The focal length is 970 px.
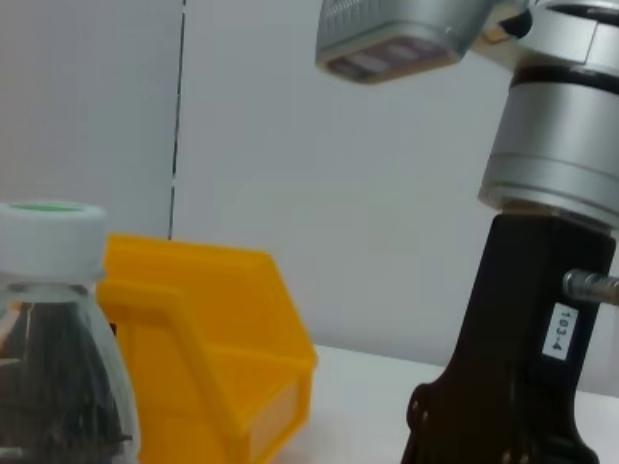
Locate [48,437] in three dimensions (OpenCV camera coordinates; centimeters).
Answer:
(-6.9, 5.4, 25.9)

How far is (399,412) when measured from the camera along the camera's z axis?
2.340 feet

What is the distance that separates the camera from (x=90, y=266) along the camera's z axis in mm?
268

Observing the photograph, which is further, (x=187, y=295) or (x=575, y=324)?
(x=187, y=295)

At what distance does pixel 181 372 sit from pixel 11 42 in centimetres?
33.6

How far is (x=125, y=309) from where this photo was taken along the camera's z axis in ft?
1.542

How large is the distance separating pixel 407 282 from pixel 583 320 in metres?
0.512

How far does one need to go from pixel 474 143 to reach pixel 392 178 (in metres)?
0.078

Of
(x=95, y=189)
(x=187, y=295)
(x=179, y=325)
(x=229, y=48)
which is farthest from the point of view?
(x=229, y=48)

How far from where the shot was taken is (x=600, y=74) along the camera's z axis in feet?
1.205

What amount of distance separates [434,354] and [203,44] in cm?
35.9

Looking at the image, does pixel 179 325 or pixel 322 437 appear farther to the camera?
pixel 322 437

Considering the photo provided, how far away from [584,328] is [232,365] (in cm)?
26.9

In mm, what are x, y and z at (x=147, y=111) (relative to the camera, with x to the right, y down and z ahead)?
(-148, -111, 880)

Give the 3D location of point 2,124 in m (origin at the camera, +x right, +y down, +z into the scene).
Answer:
(-0.220, -0.078, 0.688)

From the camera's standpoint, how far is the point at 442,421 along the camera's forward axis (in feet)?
1.256

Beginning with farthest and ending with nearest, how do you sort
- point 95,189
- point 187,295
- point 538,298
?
point 95,189
point 187,295
point 538,298

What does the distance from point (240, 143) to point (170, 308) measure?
1.559 ft

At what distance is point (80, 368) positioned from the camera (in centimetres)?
26.7

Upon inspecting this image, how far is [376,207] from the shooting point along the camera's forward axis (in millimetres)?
885

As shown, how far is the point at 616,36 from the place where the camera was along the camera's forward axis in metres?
0.368

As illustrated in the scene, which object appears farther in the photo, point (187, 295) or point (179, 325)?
point (187, 295)

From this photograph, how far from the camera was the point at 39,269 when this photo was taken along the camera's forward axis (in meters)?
0.259
